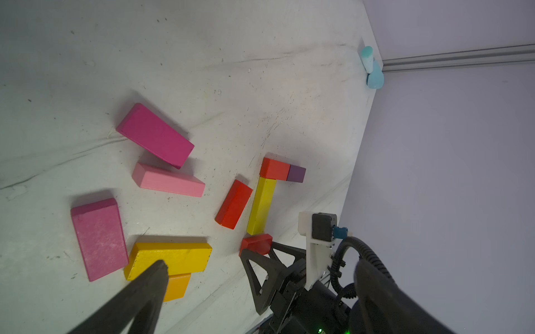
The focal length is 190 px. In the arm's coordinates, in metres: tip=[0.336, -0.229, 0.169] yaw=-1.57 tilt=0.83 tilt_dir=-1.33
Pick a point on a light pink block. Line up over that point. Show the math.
Light pink block: at (169, 181)
Spot straight below the gripper: (168, 195)
Gap right in the picture ≈ 0.002 m
Gap up in the picture ≈ 0.012 m
Picture right, in the arm's axes = (cos(yaw), sin(yaw)) = (cos(-1.57), sin(-1.57)) = (0.001, -1.000)
Picture up, in the arm's axes = (-sin(yaw), cos(yaw)) = (1.000, 0.001)
Move = gap right × picture right + gap up × picture up = 0.002 × (0.001, -1.000) + 0.012 × (1.000, 0.001) = (0.012, -0.002) m
Target = tip + move = (0.336, -0.229) + (0.012, -0.002) = (0.348, -0.231) m
Distance to move = √(0.012² + (-0.002)²) = 0.012 m
Lined up before the move (within 0.02 m)? 0.012 < 0.02, so yes
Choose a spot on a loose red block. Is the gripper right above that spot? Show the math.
Loose red block: at (235, 204)
Spot straight below the gripper: (168, 195)
Gap right in the picture ≈ 0.088 m
Gap up in the picture ≈ -0.049 m
Picture right, in the arm's axes = (cos(yaw), sin(yaw)) = (cos(-1.57), sin(-1.57)) = (0.001, -1.000)
Picture up, in the arm's axes = (-sin(yaw), cos(yaw)) = (1.000, 0.001)
Move = gap right × picture right + gap up × picture up = 0.088 × (0.001, -1.000) + (-0.049) × (1.000, 0.001) = (-0.049, -0.088) m
Target = tip + move = (0.336, -0.229) + (-0.049, -0.088) = (0.287, -0.317) m
Distance to move = √((-0.049)² + (-0.088)²) = 0.101 m
Lined up (within 0.02 m)? 0.101 ≥ 0.02, so no
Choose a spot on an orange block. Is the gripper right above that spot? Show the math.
Orange block: at (176, 286)
Spot straight below the gripper: (168, 195)
Gap right in the picture ≈ -0.001 m
Gap up in the picture ≈ -0.115 m
Picture right, in the arm's axes = (cos(yaw), sin(yaw)) = (cos(-1.57), sin(-1.57)) = (0.001, -1.000)
Picture up, in the arm's axes = (-sin(yaw), cos(yaw)) = (1.000, 0.001)
Move = gap right × picture right + gap up × picture up = -0.001 × (0.001, -1.000) + (-0.115) × (1.000, 0.001) = (-0.115, 0.001) m
Target = tip + move = (0.336, -0.229) + (-0.115, 0.001) = (0.221, -0.228) m
Distance to move = √((-0.115)² + 0.001²) = 0.115 m
Lined up (within 0.02 m)? 0.115 ≥ 0.02, so no
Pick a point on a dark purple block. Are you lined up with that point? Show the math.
Dark purple block: at (296, 173)
Spot straight below the gripper: (168, 195)
Gap right in the picture ≈ 0.236 m
Gap up in the picture ≈ -0.044 m, after correcting for the viewing angle (in raw pixels, the point is above the landing spot)
Picture right, in the arm's axes = (cos(yaw), sin(yaw)) = (cos(-1.57), sin(-1.57)) = (0.001, -1.000)
Picture up, in the arm's axes = (-sin(yaw), cos(yaw)) = (1.000, 0.001)
Move = gap right × picture right + gap up × picture up = 0.236 × (0.001, -1.000) + (-0.044) × (1.000, 0.001) = (-0.044, -0.236) m
Target = tip + move = (0.336, -0.229) + (-0.044, -0.236) = (0.292, -0.465) m
Distance to move = √((-0.044)² + (-0.236)²) = 0.240 m
Lined up (within 0.02 m)? 0.240 ≥ 0.02, so no
